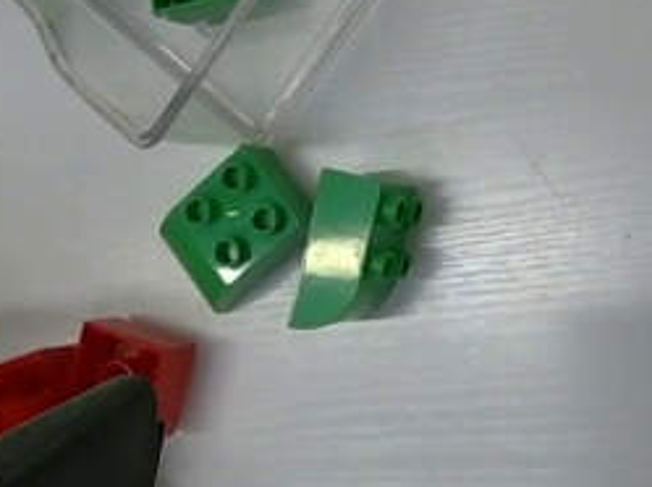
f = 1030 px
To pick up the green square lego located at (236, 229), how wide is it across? 4.4 centimetres
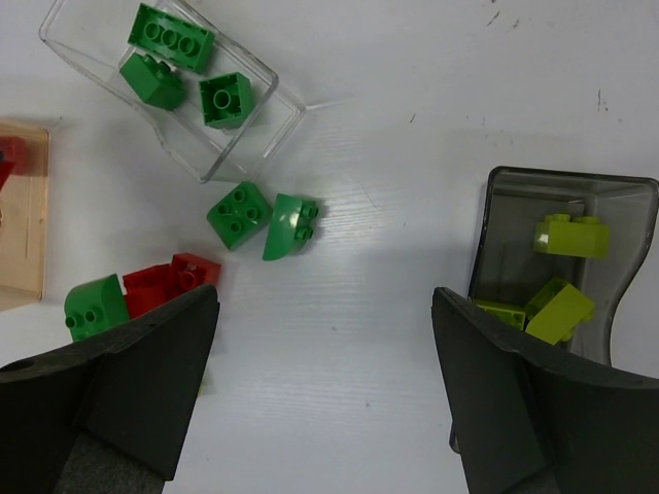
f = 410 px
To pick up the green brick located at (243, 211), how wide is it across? 4.4 centimetres
